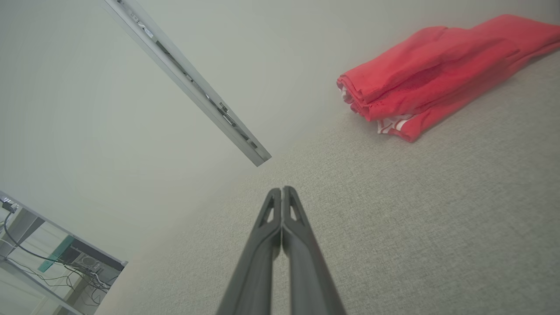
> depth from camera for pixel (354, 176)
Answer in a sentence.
Seen from the camera, pixel (354, 176) lies at a depth of 25.4 cm.
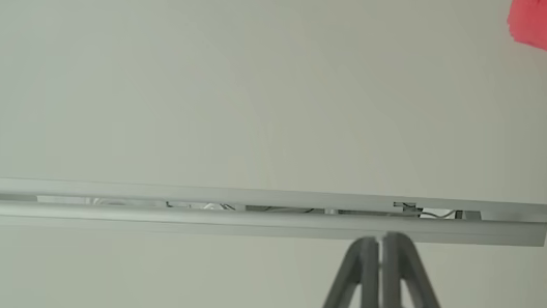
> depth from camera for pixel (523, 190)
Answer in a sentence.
Seen from the camera, pixel (523, 190) lies at a depth of 58.4 cm.
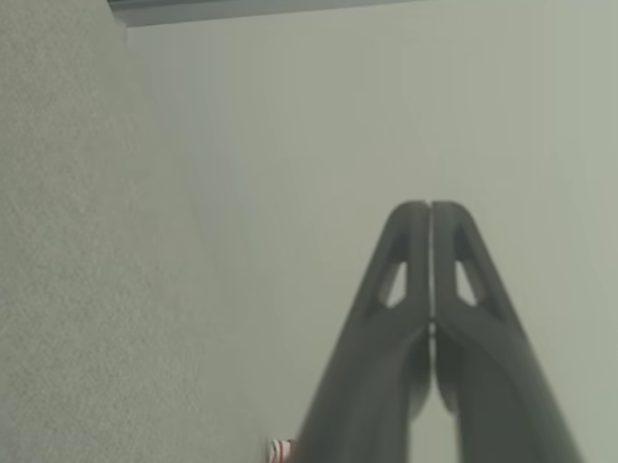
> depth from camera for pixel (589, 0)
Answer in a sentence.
Seen from the camera, pixel (589, 0) lies at a depth of 53.4 cm.
